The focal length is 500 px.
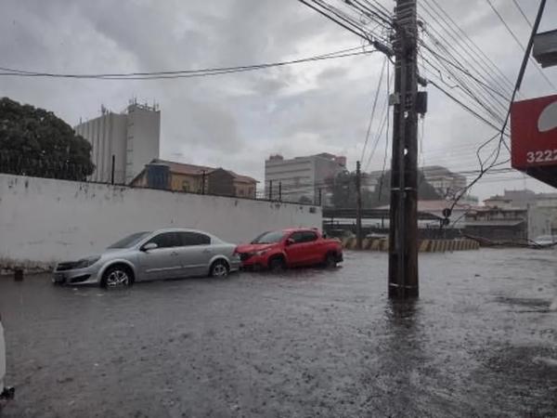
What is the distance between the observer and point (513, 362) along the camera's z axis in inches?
232

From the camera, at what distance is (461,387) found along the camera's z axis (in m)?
4.91

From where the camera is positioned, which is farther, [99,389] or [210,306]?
[210,306]

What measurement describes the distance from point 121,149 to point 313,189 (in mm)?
21279

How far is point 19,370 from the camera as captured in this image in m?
5.32

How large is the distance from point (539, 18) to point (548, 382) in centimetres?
427

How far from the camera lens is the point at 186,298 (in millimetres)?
10523

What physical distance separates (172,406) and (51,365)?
6.45 ft

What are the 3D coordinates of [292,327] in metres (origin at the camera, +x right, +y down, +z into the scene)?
(0.22, 1.84, 7.76)

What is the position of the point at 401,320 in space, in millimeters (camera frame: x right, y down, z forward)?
(2117, 1910, 8570)

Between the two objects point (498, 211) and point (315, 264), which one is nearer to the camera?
point (315, 264)

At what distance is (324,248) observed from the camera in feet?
61.1

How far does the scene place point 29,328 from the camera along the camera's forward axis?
7.41m

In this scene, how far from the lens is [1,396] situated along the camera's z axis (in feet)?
12.9

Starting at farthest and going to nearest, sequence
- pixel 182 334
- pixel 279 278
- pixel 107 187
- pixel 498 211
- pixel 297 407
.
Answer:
1. pixel 498 211
2. pixel 107 187
3. pixel 279 278
4. pixel 182 334
5. pixel 297 407

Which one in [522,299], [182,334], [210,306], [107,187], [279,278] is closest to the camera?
[182,334]

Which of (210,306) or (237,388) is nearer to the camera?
(237,388)

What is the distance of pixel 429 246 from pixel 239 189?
43.7 feet

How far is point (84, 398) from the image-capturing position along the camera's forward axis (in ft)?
14.7

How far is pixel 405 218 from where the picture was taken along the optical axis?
11.0 meters

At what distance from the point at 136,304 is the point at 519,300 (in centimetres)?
842

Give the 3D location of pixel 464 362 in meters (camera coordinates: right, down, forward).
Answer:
(2.19, 1.81, 5.87)

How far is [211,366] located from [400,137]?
23.6 feet
